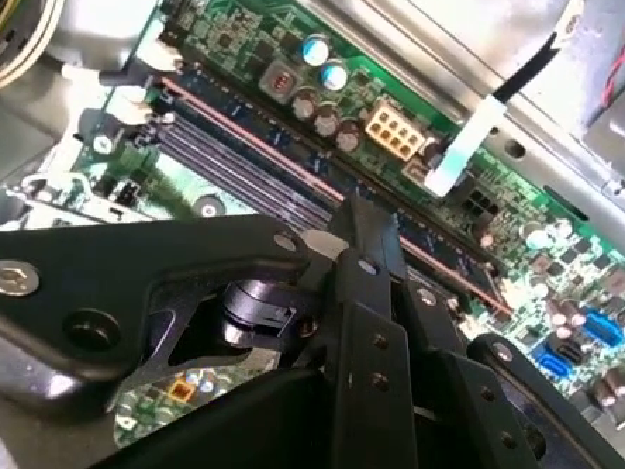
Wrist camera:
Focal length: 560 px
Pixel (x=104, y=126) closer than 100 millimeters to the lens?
no
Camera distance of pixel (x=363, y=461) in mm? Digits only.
66
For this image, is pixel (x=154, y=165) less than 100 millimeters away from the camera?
no
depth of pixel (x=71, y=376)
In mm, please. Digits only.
64
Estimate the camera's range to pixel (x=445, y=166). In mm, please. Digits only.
180
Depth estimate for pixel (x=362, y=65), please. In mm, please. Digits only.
185
